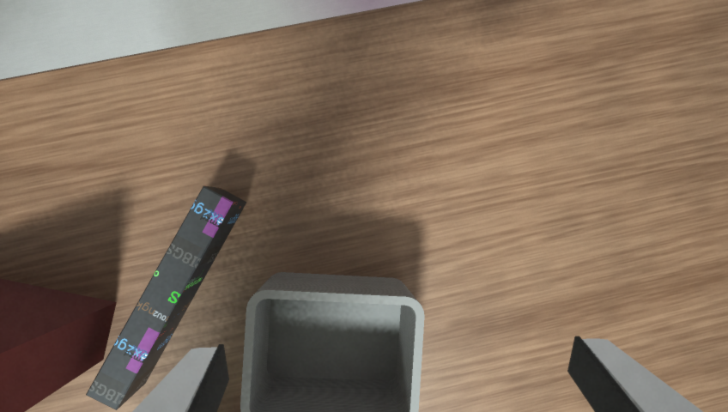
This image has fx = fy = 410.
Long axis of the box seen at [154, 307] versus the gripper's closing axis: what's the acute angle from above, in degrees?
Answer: 60 deg
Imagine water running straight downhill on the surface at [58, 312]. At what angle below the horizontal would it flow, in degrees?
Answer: 90 deg
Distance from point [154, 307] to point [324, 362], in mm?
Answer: 118 mm
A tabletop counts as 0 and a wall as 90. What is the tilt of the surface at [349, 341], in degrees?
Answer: 0 deg
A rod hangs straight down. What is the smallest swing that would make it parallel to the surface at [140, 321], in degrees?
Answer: 90 deg
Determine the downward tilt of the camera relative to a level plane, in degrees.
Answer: 87 deg
